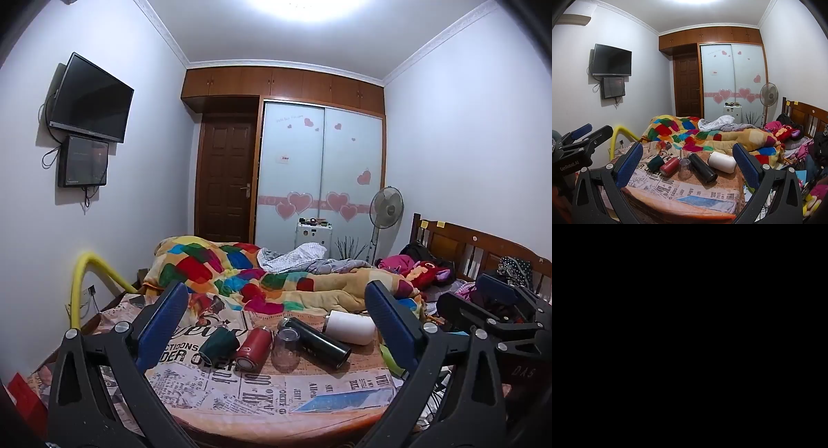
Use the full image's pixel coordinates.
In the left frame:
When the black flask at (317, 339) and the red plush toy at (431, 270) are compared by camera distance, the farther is the red plush toy.
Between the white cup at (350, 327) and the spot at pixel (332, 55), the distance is 98.4 inches.
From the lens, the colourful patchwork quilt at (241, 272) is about 43.4 inches away.
